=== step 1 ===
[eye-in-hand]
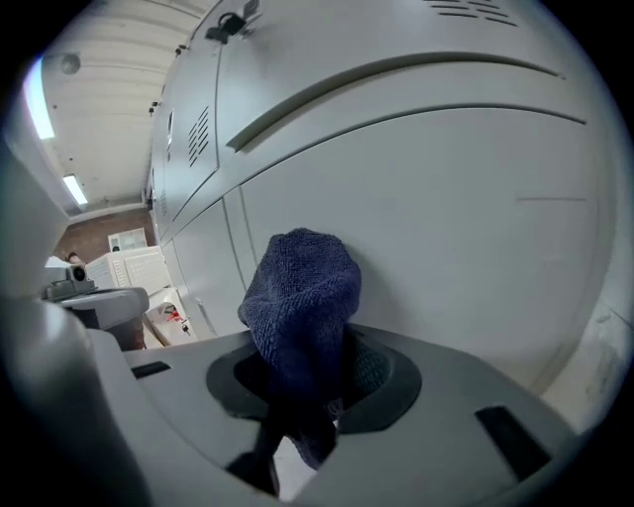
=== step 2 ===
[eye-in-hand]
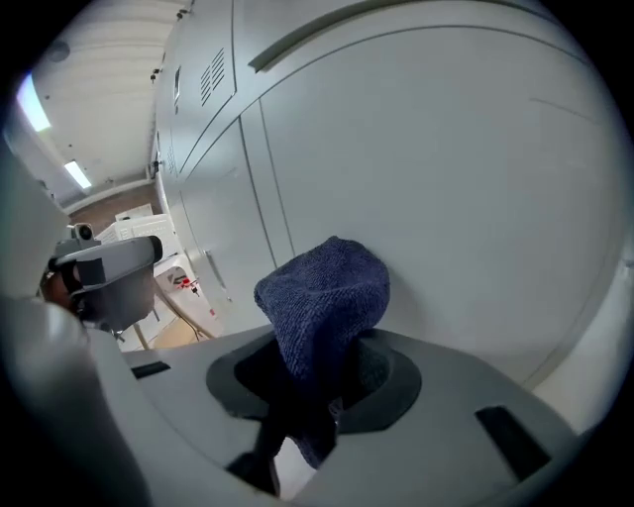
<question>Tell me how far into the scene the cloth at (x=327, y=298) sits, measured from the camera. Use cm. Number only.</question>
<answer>6.7</answer>
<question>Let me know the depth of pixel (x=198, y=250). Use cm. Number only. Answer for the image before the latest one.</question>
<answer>19.0</answer>
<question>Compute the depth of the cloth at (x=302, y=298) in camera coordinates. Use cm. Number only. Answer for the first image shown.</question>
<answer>6.9</answer>
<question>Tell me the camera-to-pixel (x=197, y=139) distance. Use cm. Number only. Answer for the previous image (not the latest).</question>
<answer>13.6</answer>
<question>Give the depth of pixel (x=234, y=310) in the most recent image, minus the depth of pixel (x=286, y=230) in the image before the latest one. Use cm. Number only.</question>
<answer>24.4</answer>
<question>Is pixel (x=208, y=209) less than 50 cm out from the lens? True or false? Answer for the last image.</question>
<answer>True.</answer>
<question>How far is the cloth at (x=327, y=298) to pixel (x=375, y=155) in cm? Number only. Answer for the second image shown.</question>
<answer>7.8</answer>
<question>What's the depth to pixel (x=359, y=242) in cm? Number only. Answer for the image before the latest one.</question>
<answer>7.8</answer>
